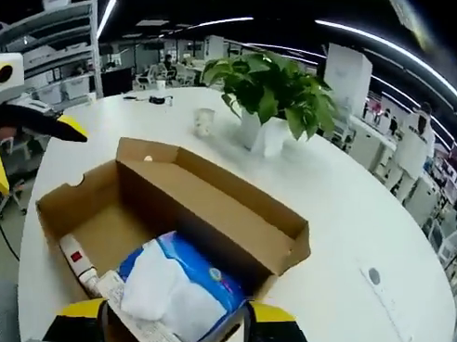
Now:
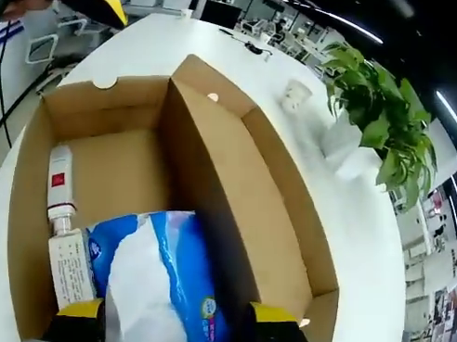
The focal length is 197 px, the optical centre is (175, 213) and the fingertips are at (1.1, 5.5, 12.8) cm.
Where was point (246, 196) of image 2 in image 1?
[206, 206]
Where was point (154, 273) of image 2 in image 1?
[167, 267]
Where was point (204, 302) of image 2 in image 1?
[210, 271]
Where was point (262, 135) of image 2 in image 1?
[195, 166]
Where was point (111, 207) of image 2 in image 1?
[120, 254]
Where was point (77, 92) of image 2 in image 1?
[60, 195]
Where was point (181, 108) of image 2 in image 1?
[134, 176]
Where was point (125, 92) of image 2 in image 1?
[92, 181]
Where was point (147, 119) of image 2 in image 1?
[113, 194]
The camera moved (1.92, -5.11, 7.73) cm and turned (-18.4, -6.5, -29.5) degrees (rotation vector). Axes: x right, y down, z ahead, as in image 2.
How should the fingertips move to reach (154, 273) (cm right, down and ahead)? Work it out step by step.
In image 1: (167, 267)
Lens distortion: small
Corrected for the turn = (167, 267) rotated by (18.4, 6.5, 29.5) degrees = (180, 200)
Shift in y = 200 - 273 = -73 px
Pixels from centre = 200 - 213 = -13 px
Depth = (focal length × move down - pixels from centre × move ahead) / shift = (197 × (-5.11) - (-13) × 7.73) / (-73) = (-1006.67 - (-100.49)) / (-73) = -906.18 / (-73) = 12.4 cm
Right of the camera ≈ -1.4 cm
Down from the camera ≈ 4.0 cm
From the fingertips = (right, down, depth) - fingertips = (-1.4, 4.0, 12.4) - (1.1, 5.5, 12.8) = (-2.5, -1.5, -0.4) cm
If I closed now, would that point be between the fingertips? maybe
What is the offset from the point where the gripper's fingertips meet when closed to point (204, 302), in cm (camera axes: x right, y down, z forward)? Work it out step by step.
In image 1: (210, 271)
Lens distortion: small
Corrected for the turn = (210, 271) rotated by (18.4, 6.5, 29.5) degrees = (214, 224)
Shift in y = 224 - 302 = -78 px
Pixels from centre = 224 - 213 = 11 px
Depth = (focal length × move down - pixels from centre × move ahead) / shift = (197 × (-5.11) - 11 × 7.73) / (-78) = (-1006.67 - 85.03) / (-78) = -1091.7 / (-78) = 14.0 cm
Right of the camera ≈ 2.3 cm
Down from the camera ≈ 7.0 cm
From the fingertips = (right, down, depth) - fingertips = (2.3, 7.0, 14.0) - (1.1, 5.5, 12.8) = (1.2, 1.5, 1.2) cm
If I closed now, would that point be between the fingertips? maybe
